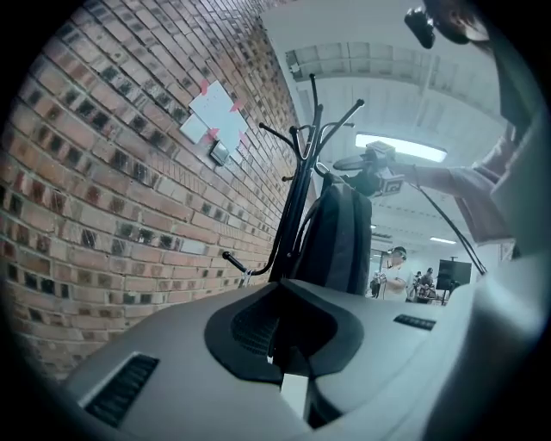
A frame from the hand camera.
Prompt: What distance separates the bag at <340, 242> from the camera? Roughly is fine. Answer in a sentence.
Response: Relative to the camera, the bag at <340, 242> sits at a depth of 204 mm.

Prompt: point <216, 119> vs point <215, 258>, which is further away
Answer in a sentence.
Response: Between point <216, 119> and point <215, 258>, the greater distance from the camera belongs to point <215, 258>.

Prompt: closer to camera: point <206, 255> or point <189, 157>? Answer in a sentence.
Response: Of point <206, 255> and point <189, 157>, the one in front from the camera's view is point <189, 157>.

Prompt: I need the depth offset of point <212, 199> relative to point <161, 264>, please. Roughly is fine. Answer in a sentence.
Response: From the viewpoint, point <212, 199> is farther than point <161, 264> by approximately 173 mm.

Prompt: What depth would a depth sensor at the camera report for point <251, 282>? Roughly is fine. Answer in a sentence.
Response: The estimated depth of point <251, 282> from the camera is 987 mm.

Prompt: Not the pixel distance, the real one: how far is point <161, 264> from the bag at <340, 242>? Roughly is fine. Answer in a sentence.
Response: distance from point <161, 264> to the bag at <340, 242> is roughly 583 mm

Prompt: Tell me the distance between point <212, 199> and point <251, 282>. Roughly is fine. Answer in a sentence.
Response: Point <212, 199> and point <251, 282> are 754 mm apart.

